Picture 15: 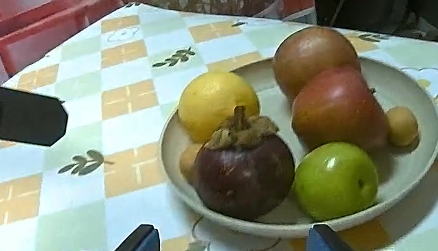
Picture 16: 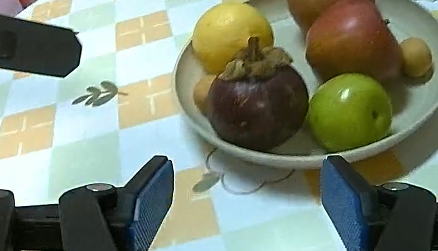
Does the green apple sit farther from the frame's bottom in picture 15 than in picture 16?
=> No
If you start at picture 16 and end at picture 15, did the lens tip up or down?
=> Up
